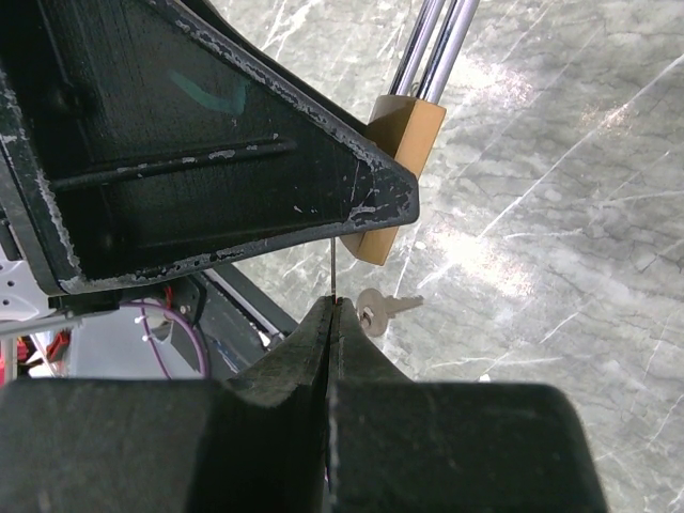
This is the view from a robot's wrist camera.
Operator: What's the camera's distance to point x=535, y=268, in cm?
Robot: The depth is 26.6 centimeters.
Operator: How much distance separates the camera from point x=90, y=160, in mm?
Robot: The depth is 90 millimeters.
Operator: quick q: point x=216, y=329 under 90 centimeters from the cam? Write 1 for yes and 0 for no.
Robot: 1
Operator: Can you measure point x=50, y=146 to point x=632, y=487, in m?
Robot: About 0.318 meters apart.
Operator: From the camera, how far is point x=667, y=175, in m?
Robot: Roughly 0.220 meters.
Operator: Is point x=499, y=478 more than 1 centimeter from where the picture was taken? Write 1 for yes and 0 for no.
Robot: 1
